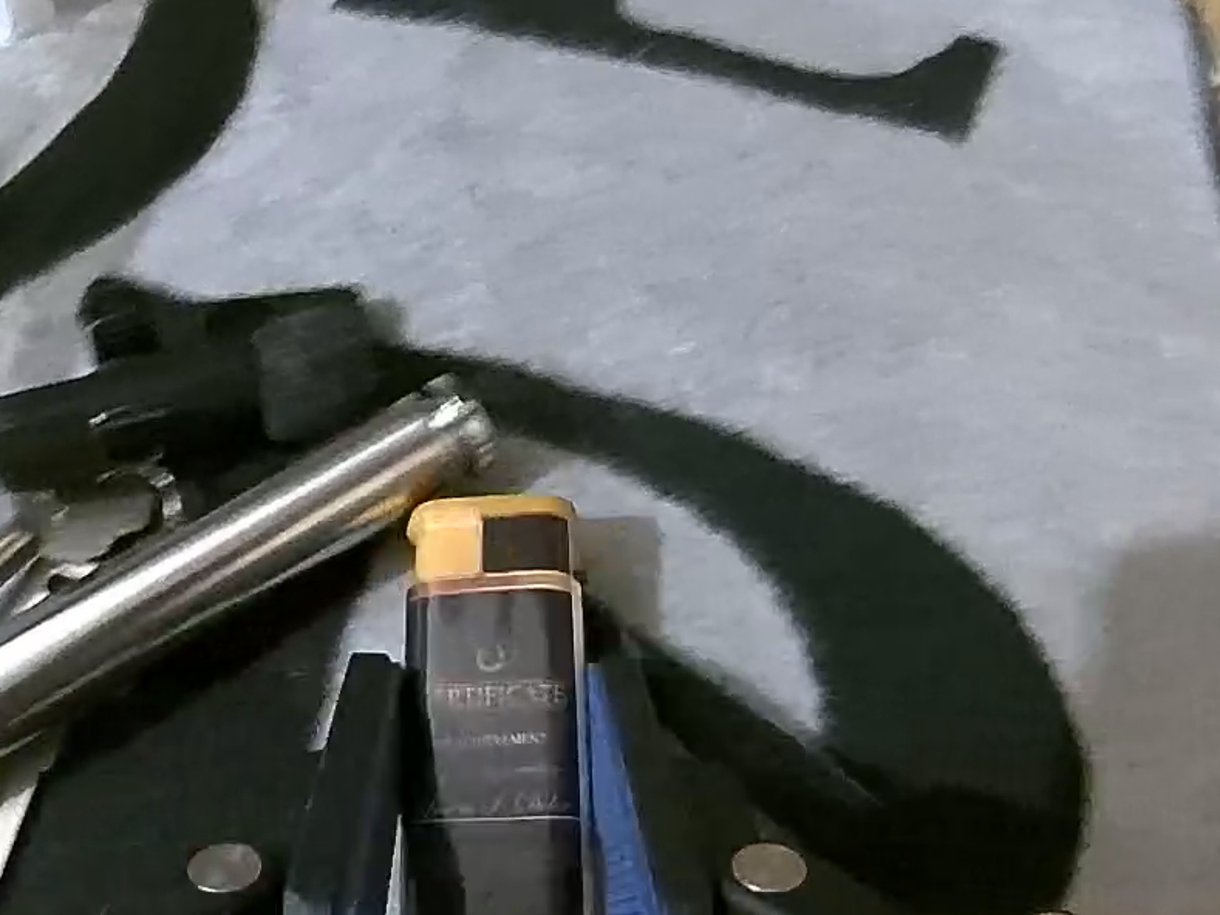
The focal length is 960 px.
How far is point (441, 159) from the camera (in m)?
0.190
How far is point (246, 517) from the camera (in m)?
0.125
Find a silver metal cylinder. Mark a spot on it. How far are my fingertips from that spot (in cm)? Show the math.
Where the fingertips would meet: at (491, 721), depth ~ 12.9 cm
Silver metal cylinder: at (14, 677), depth ~ 11.0 cm
Ahead = object depth - fingertip depth = 11.0 - 12.9 = -1.9 cm
Right of the fingertips ~ -6.1 cm
Down from the fingertips ~ -0.8 cm
Distance = sqrt(ahead**2 + right**2 + down**2) = sqrt((-1.9)**2 + (-6.1)**2 + (-0.8)**2) = 6.4 cm
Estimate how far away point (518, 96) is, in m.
0.203
